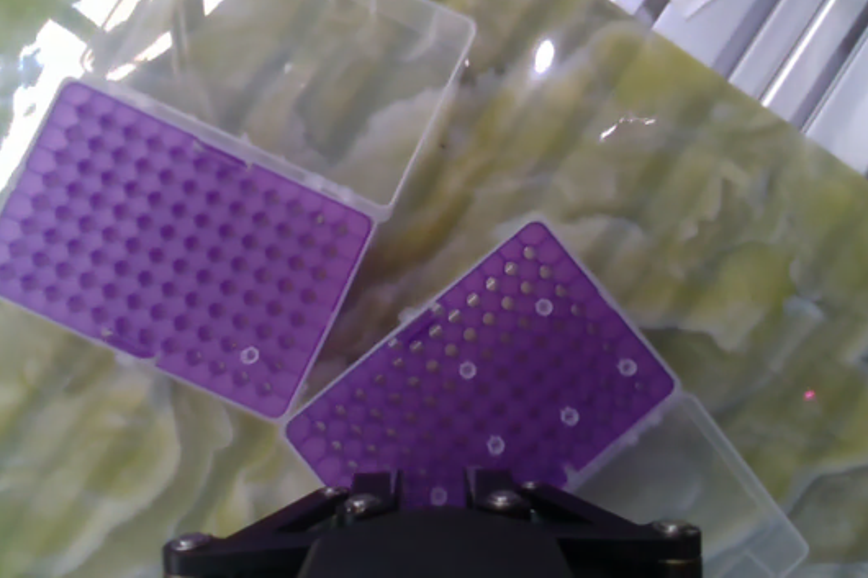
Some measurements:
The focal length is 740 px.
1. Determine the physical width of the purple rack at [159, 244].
Approx. 8 cm
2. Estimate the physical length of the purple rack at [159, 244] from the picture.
Approx. 12 cm
